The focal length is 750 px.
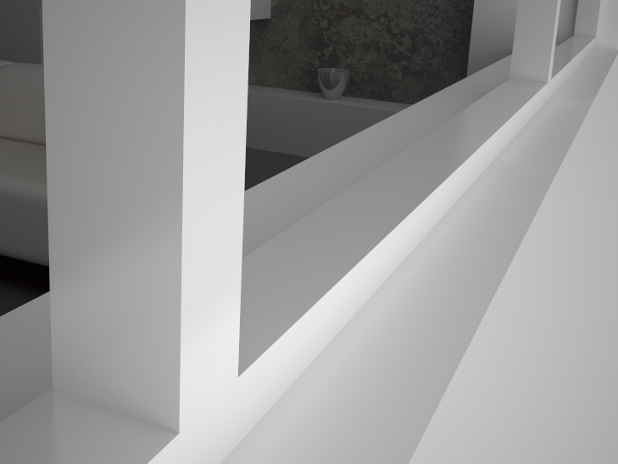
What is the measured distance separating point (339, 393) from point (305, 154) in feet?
14.1

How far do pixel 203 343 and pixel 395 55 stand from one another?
4.47 metres

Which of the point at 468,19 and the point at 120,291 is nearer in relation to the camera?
the point at 120,291

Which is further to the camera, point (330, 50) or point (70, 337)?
point (330, 50)

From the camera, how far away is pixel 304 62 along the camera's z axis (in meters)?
5.04

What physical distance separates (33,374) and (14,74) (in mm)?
3158

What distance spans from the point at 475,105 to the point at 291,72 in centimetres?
347

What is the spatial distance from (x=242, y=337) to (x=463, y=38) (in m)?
4.25

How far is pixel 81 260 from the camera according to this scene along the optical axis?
1.67 ft

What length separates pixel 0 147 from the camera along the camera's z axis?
3.32m

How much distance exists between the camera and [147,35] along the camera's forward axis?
0.44 metres

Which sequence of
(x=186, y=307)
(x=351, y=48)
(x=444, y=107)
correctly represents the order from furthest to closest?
(x=351, y=48) → (x=444, y=107) → (x=186, y=307)

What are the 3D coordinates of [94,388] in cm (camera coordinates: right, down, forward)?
(-15, 11, 54)

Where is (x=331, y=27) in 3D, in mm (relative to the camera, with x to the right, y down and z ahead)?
(151, -1364, 4893)

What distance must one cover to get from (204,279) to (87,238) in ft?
0.27

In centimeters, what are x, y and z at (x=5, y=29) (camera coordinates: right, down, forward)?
(-242, -160, 570)

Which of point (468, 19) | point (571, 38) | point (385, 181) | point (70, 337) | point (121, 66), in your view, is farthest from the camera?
point (468, 19)

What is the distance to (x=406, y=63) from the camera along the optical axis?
4.76m

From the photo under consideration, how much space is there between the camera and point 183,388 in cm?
51

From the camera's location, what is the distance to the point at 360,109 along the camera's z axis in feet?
15.4

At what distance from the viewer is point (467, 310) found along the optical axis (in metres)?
0.86

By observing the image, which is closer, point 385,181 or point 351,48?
point 385,181

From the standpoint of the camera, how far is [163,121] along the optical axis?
0.45 meters
